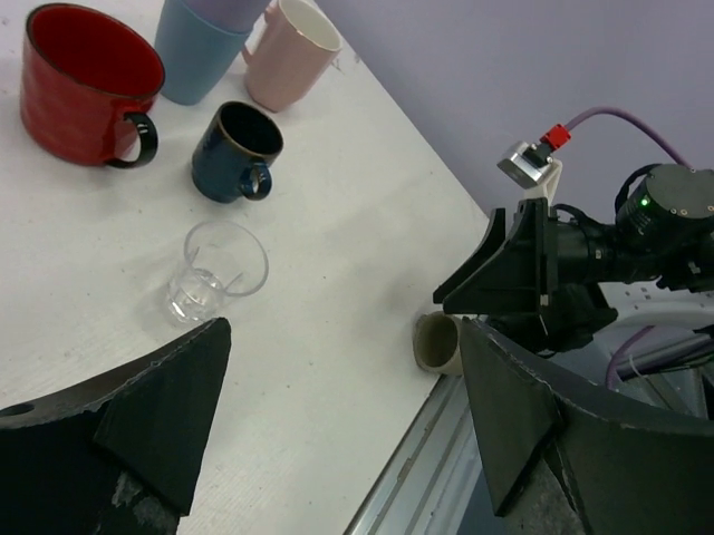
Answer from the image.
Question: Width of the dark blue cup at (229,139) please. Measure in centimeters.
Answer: Maybe 6.5 cm.

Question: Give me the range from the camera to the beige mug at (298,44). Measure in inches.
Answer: Roughly 18.3 in.

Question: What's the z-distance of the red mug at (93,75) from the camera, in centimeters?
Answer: It's about 35.5 cm away.

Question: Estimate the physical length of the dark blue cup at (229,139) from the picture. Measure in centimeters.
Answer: It's about 9.1 cm long.

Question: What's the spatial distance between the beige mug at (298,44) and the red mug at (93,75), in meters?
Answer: Somewhere around 0.205 m.

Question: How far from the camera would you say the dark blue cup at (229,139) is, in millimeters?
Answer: It's about 358 mm away.

